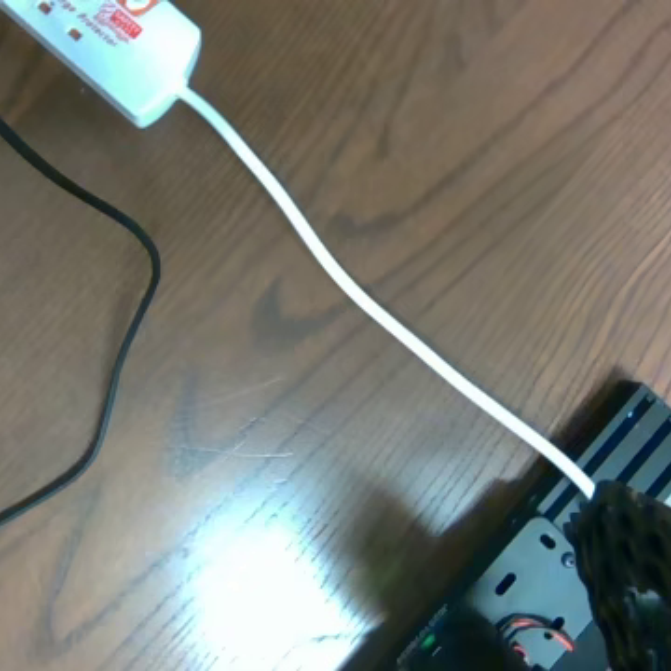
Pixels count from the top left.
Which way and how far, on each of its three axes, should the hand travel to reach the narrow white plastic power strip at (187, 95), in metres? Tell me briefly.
Should be 0.044 m to the left, 0.051 m up and 0.306 m forward.
